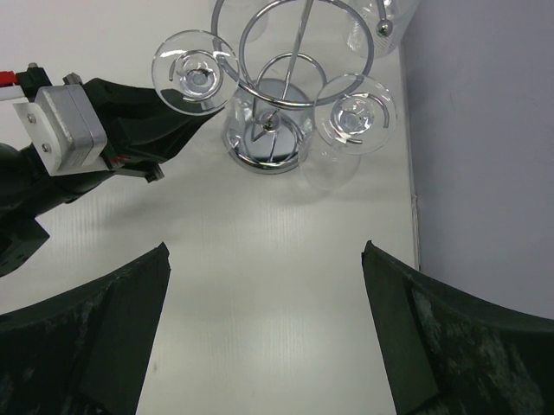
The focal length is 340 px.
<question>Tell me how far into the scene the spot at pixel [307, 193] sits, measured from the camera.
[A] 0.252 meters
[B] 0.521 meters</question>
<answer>[B] 0.521 meters</answer>
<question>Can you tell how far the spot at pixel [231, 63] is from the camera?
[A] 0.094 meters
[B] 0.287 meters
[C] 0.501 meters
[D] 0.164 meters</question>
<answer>[B] 0.287 meters</answer>
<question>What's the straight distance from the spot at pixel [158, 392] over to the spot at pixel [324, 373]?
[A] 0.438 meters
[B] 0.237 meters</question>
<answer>[B] 0.237 meters</answer>
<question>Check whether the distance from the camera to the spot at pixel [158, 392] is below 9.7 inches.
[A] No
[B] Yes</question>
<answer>[A] No</answer>
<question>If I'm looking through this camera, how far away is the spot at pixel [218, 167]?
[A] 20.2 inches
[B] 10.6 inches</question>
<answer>[A] 20.2 inches</answer>
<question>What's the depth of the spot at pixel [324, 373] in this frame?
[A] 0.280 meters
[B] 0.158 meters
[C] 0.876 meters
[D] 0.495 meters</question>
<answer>[D] 0.495 meters</answer>
